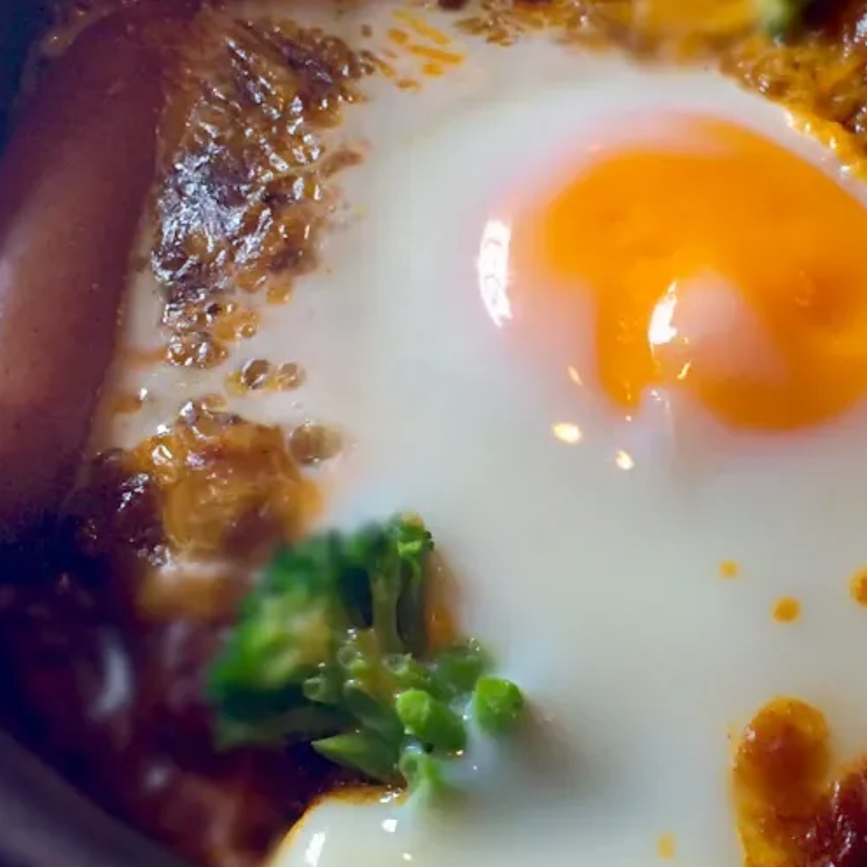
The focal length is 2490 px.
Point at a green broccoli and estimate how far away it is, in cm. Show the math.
Position in the image: (355, 659)
Edge pixels: (240, 610), (509, 726)
Span in the image = √((509 − 240)² + (726 − 610)²) = 293 px
Real span ≈ 2.5 cm
Depth = focal length × real span / span in the image = 2490 × 2.5 / 293 = 21.2 cm
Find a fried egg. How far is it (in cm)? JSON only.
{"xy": [619, 472], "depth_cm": 22.2}
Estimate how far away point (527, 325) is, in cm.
22.7
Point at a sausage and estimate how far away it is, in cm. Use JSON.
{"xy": [42, 282], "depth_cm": 21.8}
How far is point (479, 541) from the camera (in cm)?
21.9
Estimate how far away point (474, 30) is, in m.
0.252
